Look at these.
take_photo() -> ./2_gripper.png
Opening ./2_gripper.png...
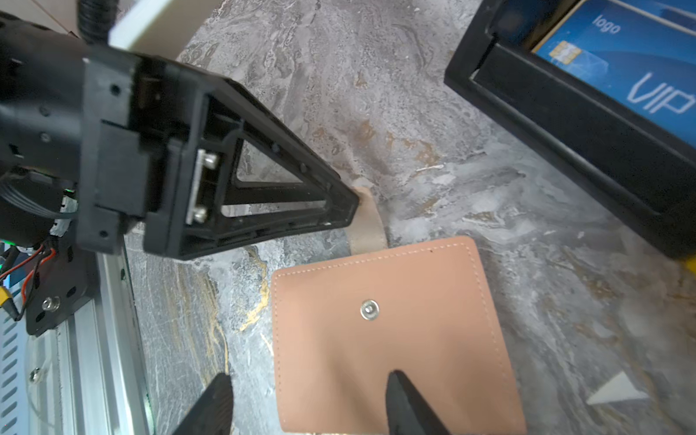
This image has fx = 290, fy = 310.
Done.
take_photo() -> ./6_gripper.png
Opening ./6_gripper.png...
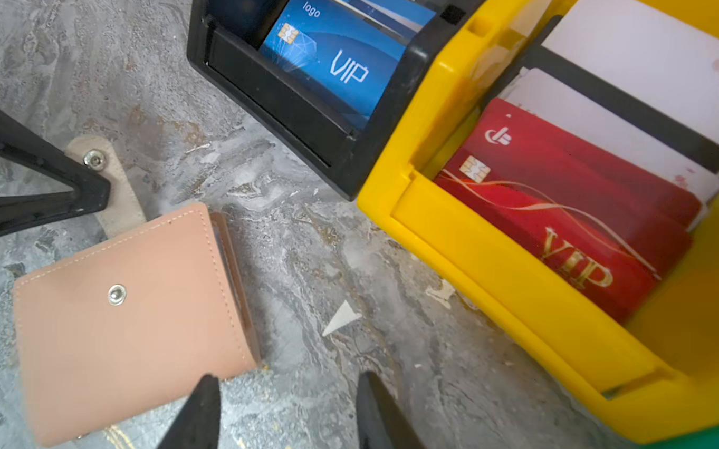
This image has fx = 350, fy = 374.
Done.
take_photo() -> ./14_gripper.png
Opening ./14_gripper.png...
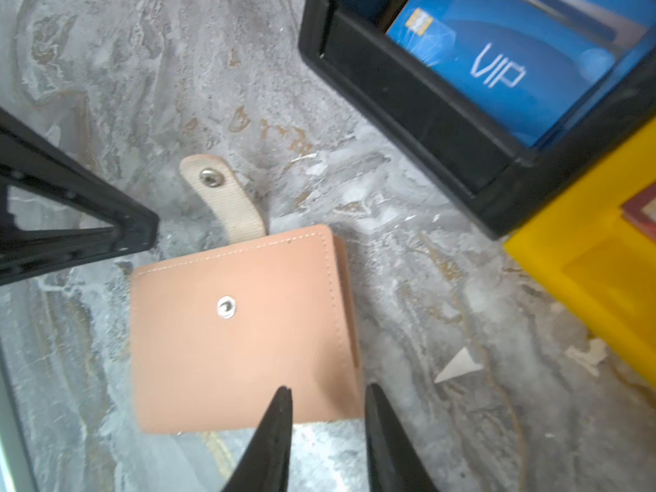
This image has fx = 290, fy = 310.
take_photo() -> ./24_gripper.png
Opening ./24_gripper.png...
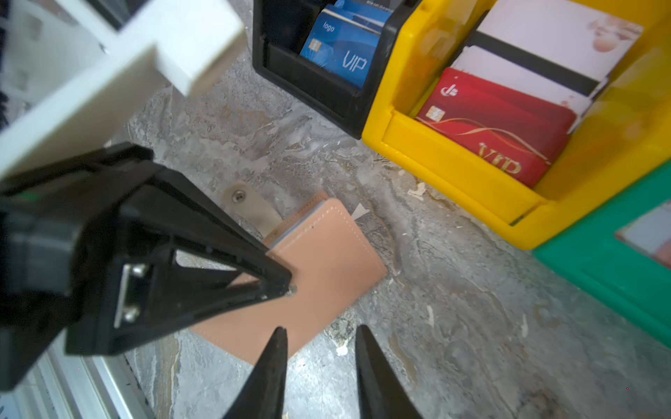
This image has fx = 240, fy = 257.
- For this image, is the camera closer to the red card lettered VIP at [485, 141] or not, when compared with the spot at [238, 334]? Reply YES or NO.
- NO
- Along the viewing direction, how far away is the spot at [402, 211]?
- 18.3 cm
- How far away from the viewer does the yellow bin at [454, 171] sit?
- 14.3 cm
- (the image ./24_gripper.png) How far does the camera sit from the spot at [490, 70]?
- 17.2 cm
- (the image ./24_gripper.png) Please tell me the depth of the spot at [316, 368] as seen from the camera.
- 17.0 cm
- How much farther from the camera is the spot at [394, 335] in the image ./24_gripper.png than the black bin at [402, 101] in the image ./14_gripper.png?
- 5.3 cm
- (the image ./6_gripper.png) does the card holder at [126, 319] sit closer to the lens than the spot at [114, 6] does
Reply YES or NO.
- YES
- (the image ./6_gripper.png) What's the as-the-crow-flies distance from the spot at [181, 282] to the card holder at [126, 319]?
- 3.1 cm
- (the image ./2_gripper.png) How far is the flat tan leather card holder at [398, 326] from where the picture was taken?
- 13.9 cm
